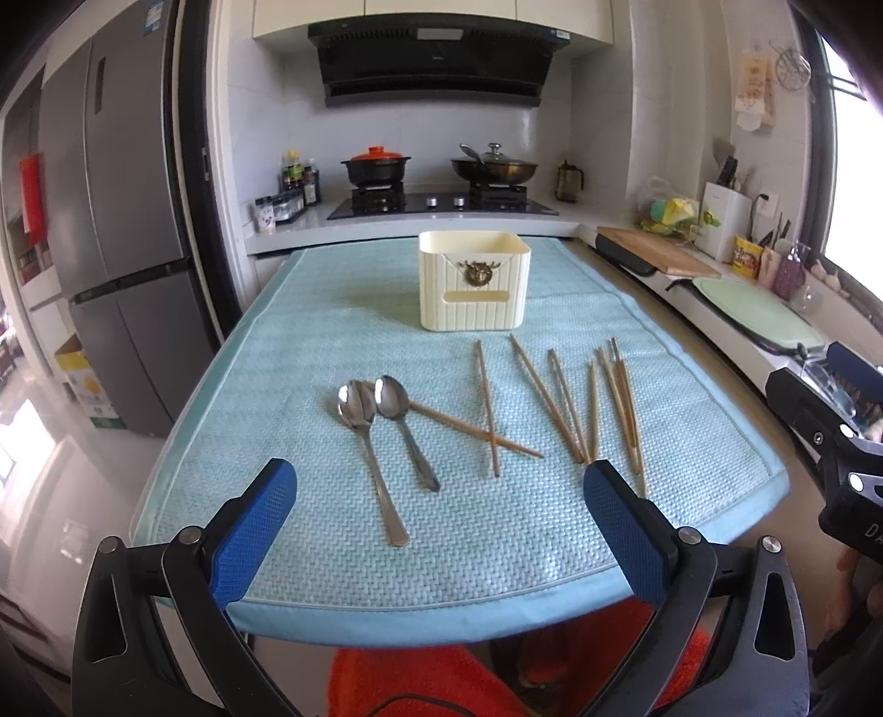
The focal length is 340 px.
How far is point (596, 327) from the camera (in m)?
0.543
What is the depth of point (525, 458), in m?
0.328
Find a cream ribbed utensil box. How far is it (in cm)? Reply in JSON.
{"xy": [473, 274], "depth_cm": 46.8}
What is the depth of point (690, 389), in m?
0.404
